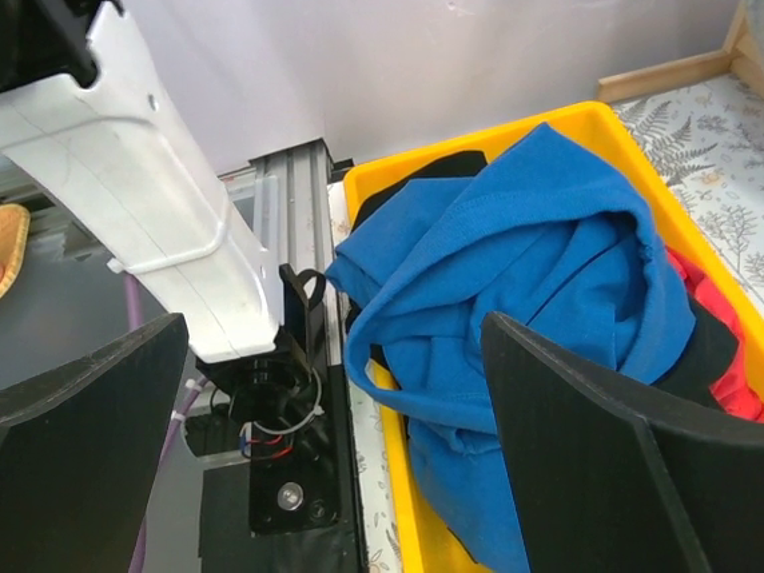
Does the red garment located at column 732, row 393 appear on the right-hand side relative to the gripper?
=> Yep
After a 10 cm push forward along its pointing axis, is the end effector still shy of the red garment?
=> Nope
